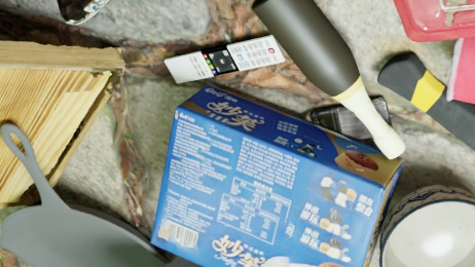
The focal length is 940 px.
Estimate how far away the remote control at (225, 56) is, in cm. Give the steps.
Edge pixels: (169, 72), (281, 48)
Physical size across the line of sight ≈ 10.6 cm
Size in pixels = √((281 - 169)² + (72 - 48)²) = 115 px
Distance from the camera = focal length · physical size / size in pixels = 940 · 10.6 / 115 = 86.6 cm
